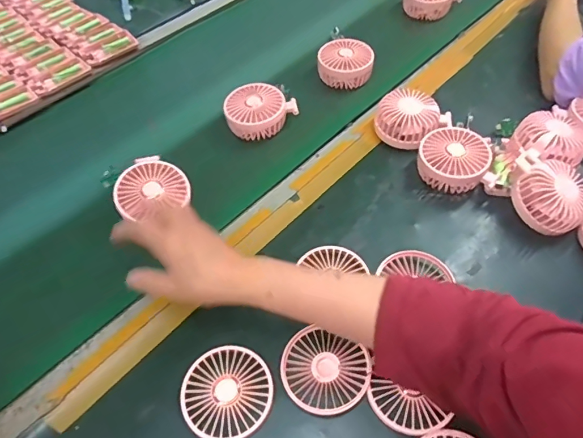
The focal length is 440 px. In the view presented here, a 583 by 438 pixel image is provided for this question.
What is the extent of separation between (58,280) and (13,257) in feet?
0.192

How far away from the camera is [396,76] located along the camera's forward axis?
703mm

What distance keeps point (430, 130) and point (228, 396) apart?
41.6 centimetres

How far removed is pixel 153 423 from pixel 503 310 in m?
0.330

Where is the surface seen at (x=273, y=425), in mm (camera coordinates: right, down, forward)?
(-16, 193, 409)

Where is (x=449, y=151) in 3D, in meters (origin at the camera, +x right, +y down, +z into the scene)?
(0.198, -0.084, 0.544)

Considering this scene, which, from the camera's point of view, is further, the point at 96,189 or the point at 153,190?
the point at 96,189

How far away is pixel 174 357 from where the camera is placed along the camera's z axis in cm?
44.1

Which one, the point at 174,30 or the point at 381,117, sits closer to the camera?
the point at 381,117

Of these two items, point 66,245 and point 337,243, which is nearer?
point 337,243

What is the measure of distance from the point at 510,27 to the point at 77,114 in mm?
753

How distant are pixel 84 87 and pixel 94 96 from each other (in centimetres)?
2.4

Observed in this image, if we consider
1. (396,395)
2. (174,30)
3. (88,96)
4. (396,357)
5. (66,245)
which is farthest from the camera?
(174,30)

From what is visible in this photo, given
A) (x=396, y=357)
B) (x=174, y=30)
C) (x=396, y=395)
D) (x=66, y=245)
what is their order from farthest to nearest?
(x=174, y=30)
(x=66, y=245)
(x=396, y=395)
(x=396, y=357)

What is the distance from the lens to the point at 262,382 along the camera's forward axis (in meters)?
0.429

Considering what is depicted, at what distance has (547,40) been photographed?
0.667m

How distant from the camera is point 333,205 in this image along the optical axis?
1.837 ft

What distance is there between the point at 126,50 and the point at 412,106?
51.3 cm

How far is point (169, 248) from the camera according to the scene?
410 millimetres

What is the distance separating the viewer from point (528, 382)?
10.91 inches

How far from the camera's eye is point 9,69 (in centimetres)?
74.6

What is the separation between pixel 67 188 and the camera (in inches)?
25.29

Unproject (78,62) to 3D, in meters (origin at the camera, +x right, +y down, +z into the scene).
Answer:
(-0.361, -0.266, 0.749)
